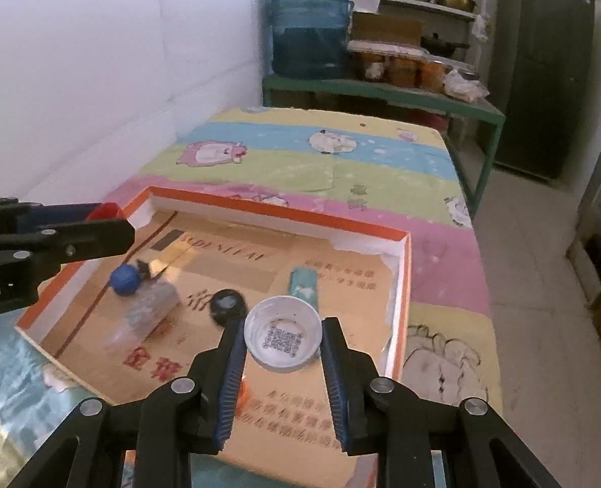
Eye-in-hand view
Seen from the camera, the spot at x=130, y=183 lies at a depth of 413 millimeters.
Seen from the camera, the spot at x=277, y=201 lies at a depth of 371 millimeters.
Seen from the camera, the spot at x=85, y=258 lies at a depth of 117 millimeters.
